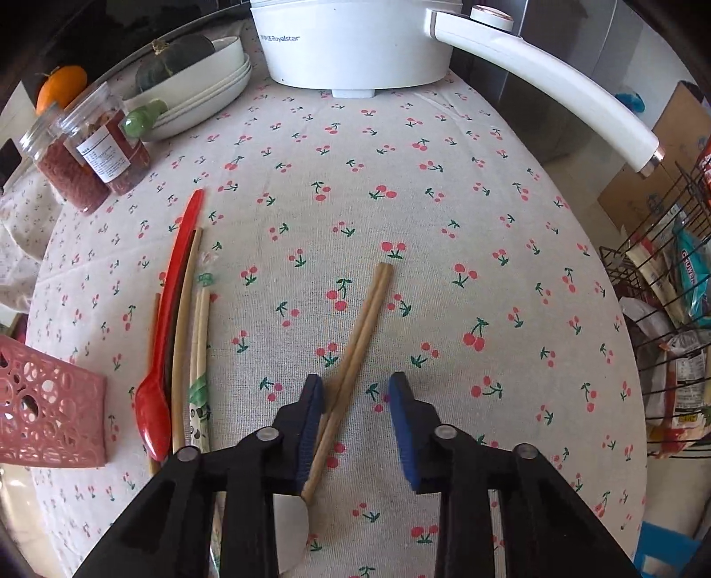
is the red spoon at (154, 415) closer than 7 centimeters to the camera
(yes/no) No
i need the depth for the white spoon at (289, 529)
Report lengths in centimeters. Approx. 10.0 centimeters
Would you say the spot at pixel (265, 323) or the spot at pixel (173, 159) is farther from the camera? The spot at pixel (173, 159)
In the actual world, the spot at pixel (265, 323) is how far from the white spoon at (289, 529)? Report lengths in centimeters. Approx. 10.9 centimeters
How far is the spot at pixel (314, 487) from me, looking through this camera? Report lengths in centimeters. Approx. 10.9 centimeters
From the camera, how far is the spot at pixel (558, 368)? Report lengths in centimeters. Approx. 12.3 centimeters
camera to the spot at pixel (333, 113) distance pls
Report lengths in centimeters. Approx. 20.1 centimeters
